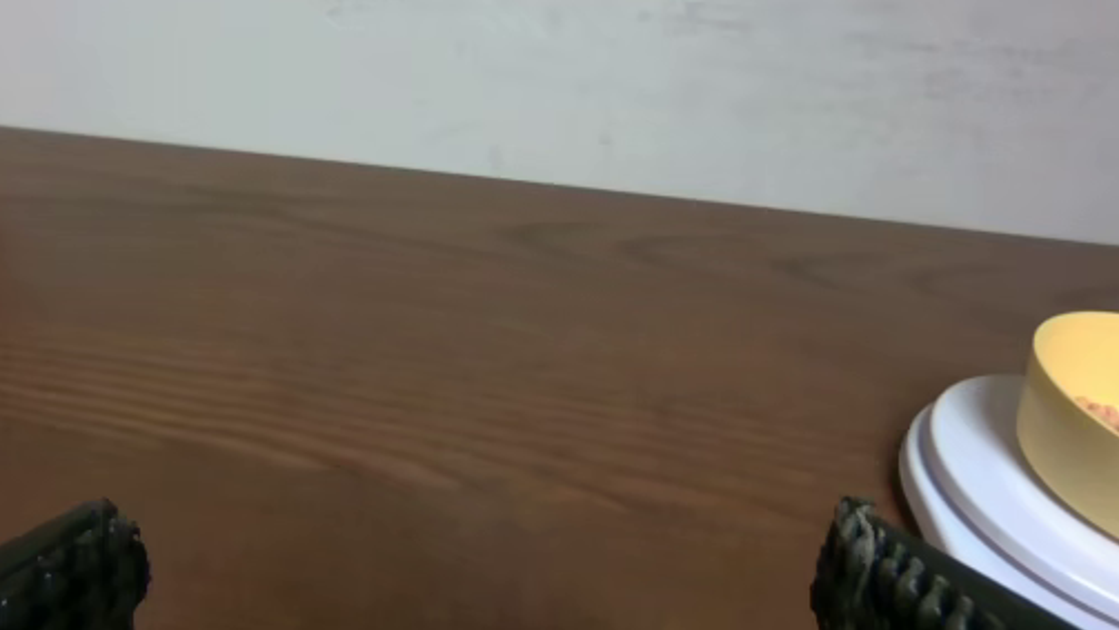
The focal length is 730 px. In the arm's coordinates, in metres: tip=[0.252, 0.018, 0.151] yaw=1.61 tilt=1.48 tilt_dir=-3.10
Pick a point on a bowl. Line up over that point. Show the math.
Bowl: pixel (1108, 439)
Spot straight below the gripper: below the picture
Error right in the picture ≈ 0.223 m
Error up in the picture ≈ 0.126 m
Picture right, in the arm's axes = (cos(yaw), sin(yaw)) = (cos(1.61), sin(1.61)) = (-0.039, 0.999)
Picture up, in the arm's axes = (-sin(yaw), cos(yaw)) = (-0.999, -0.039)
Move = error right * picture right + error up * picture up = 0.223 * (-0.039, 0.999) + 0.126 * (-0.999, -0.039) = (-0.135, 0.218) m
New position = tip + move = (0.252, 0.018) + (-0.135, 0.218) = (0.117, 0.236) m
Length of the move = sqrt((-0.135)^2 + 0.218^2) = 0.256 m
Lined up to begin with (within 0.02 m)? 0.256 >= 0.02, so no
